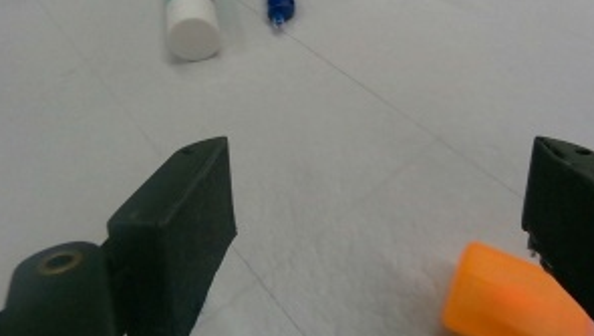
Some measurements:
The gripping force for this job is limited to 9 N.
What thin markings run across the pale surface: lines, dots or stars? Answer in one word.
Lines
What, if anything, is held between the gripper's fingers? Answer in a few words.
Nothing, it's empty
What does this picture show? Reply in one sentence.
Two dark gripper fingers are open above a pale surface, with an orange object at the lower right and a white cylindrical object and a small blue object near the top.
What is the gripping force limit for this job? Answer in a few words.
9 N
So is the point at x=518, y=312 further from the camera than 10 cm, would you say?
Yes.
